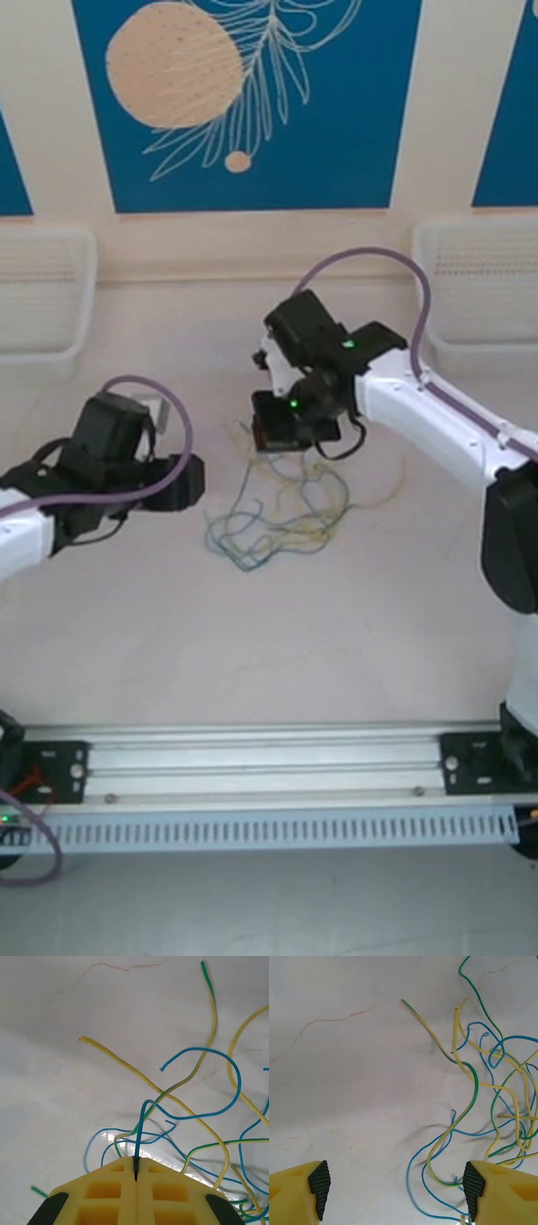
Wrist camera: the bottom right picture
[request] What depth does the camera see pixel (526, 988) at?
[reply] Approximately 33 cm.
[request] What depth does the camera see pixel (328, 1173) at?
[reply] Approximately 9 cm.
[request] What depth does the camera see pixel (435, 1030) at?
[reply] Approximately 26 cm.
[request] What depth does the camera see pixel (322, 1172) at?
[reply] Approximately 9 cm.
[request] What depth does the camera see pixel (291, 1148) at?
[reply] Approximately 19 cm.
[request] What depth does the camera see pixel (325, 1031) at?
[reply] Approximately 22 cm.
